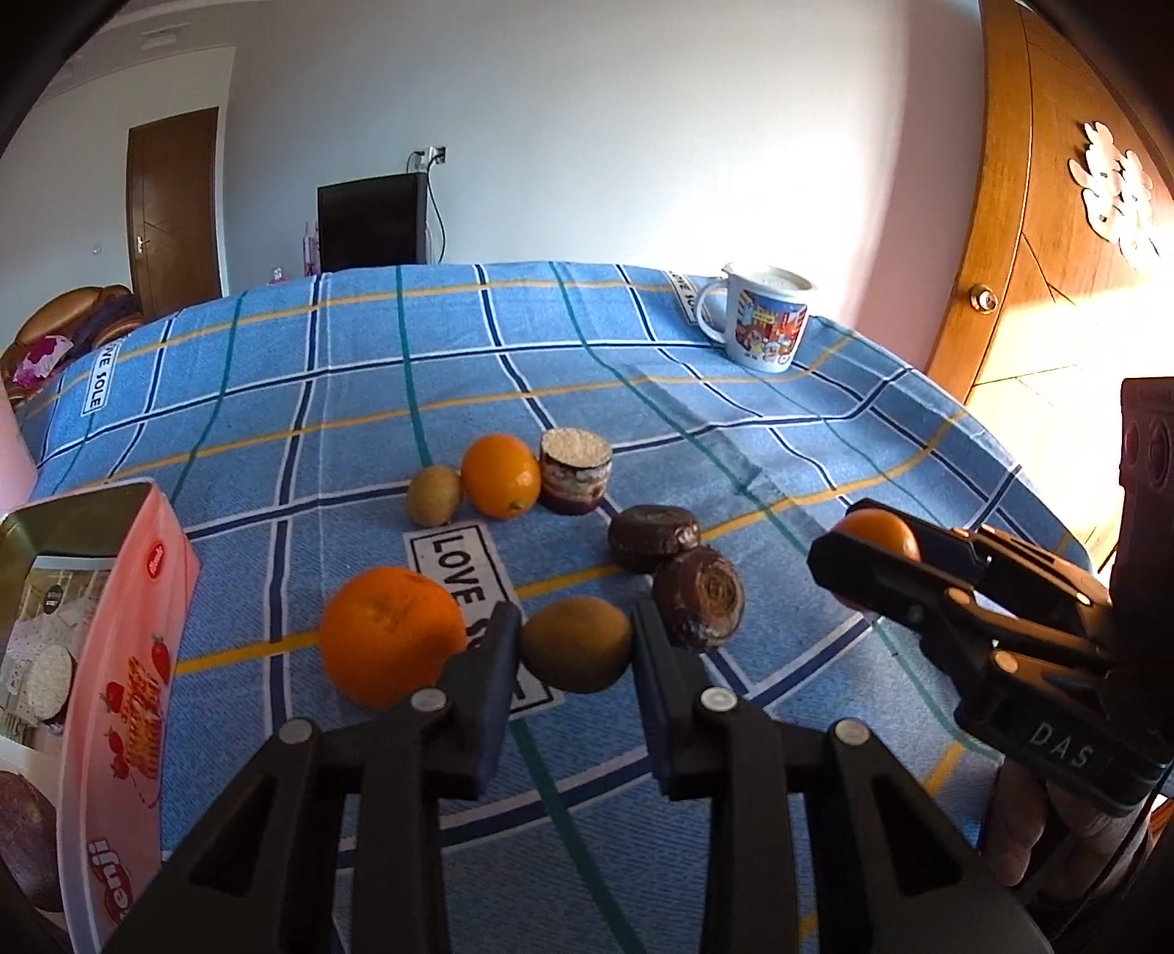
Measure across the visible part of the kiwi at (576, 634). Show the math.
Physical span ≈ 2.4 cm
Endpoints: (576, 596), (576, 693)
Span in the image = 693 − 596 = 97 px
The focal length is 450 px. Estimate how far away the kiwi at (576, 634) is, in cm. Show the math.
Depth = focal length × physical span / span in the image = 450 × 2.4 / 97 = 11.1 cm
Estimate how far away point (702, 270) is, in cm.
106.5
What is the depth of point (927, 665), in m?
0.150
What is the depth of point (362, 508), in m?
0.195
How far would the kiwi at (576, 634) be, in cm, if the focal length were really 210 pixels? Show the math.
Depth = focal length × physical span / span in the image = 210 × 2.4 / 97 = 5.2 cm
